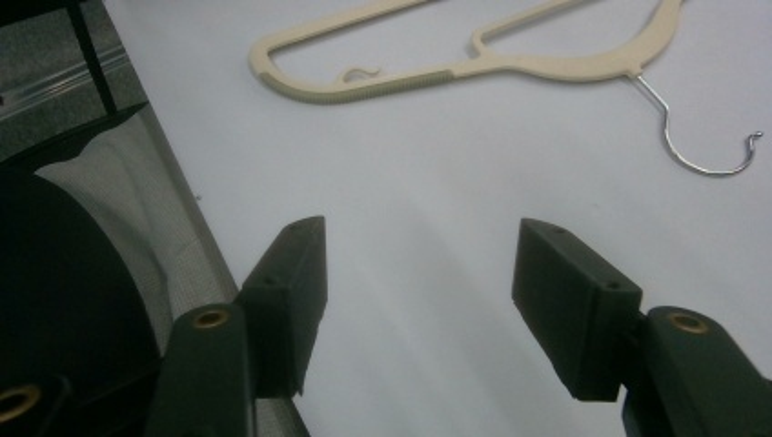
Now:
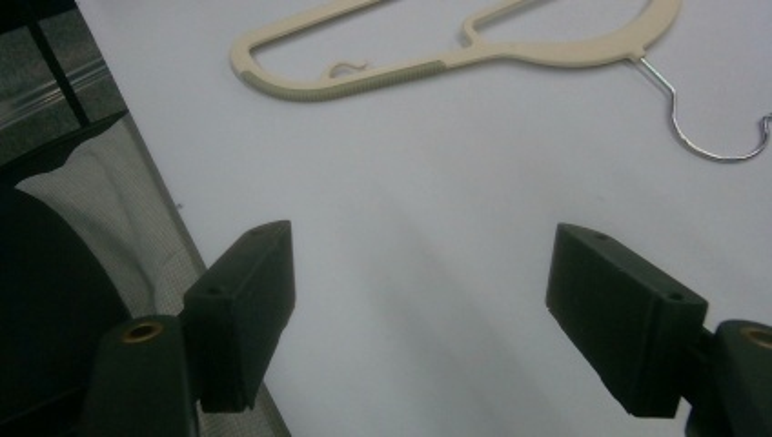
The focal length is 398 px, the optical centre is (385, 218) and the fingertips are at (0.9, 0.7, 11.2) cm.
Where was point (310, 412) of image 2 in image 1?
[322, 395]
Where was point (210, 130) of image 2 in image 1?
[228, 127]
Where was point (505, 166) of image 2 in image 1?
[506, 173]
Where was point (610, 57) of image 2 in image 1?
[609, 73]
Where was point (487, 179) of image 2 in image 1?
[488, 184]
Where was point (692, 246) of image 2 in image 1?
[678, 253]
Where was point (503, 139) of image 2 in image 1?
[505, 147]
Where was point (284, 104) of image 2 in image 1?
[300, 106]
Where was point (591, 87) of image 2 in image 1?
[590, 101]
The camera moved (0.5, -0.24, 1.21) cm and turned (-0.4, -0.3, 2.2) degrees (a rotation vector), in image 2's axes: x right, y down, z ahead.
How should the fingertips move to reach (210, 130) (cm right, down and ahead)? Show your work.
Same point in image 1: (228, 127)
Lens distortion: small
With the camera's turn undone = (228, 127) rotated by (0.4, 0.3, -2.2) degrees = (227, 130)
Parallax in x = 227 - 210 = 17 px
Pixels from centre = 227 - 385 = -158 px
Depth = (focal length * move right - pixels from centre * move ahead) / parallax = (398 * 0.5 - (-158) * 1.21) / 17 = (199 - (-191.18)) / 17 = 390.18 / 17 = 23.0 cm
Right of the camera = (x - centre x) * depth / focal length = (210 - 385) * 23.0 / 398 = -10.1 cm
Down from the camera = (y - centre y) * depth / focal length = (130 - 218) * 23.0 / 398 = -5.1 cm
Offset = (right, down, depth) - fingertips = (-10.1, -5.1, 23.0) - (0.9, 0.7, 11.2) = (-11.0, -5.8, 11.8) cm
Is that point where the fingertips would close? no
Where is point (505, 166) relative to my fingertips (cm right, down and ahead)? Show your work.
Same point in image 1: (506, 173)
Lens distortion: small
With the camera's turn undone = (506, 173) rotated by (0.4, 0.3, -2.2) degrees = (507, 165)
Parallax in x = 507 - 505 = 2 px, too small to triangulate
Depth by eye ≈ 20.4 cm
Right of the camera = (x - centre x) * depth / focal length = (505 - 385) * 20.4 / 398 = 6.2 cm
Down from the camera = (y - centre y) * depth / focal length = (166 - 218) * 20.4 / 398 = -2.7 cm
Offset = (right, down, depth) - fingertips = (6.2, -2.7, 20.4) - (0.9, 0.7, 11.2) = (5.3, -3.4, 9.2) cm
Is that point where the fingertips would close? no
